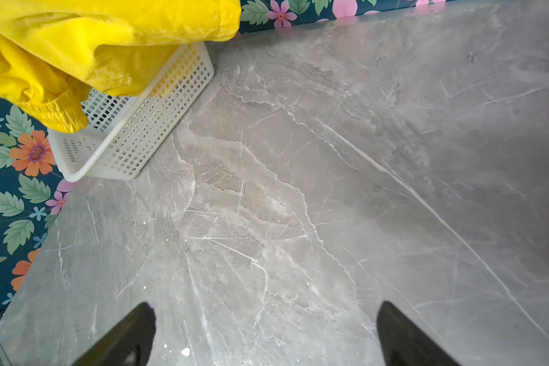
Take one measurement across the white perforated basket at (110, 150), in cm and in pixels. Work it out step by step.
Real size ≈ 32.6 cm
Edge pixels: (64, 177), (206, 49)
Size in the image = √((206 − 64)² + (177 − 49)²) = 191 px
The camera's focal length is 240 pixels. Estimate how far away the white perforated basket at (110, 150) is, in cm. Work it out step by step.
Depth = focal length × real size / size in the image = 240 × 32.6 / 191 = 41.0 cm
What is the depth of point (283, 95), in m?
0.401
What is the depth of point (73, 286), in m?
0.449
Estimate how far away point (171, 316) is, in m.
0.337
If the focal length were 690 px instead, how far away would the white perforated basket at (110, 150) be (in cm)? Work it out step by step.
Depth = focal length × real size / size in the image = 690 × 32.6 / 191 = 117.8 cm
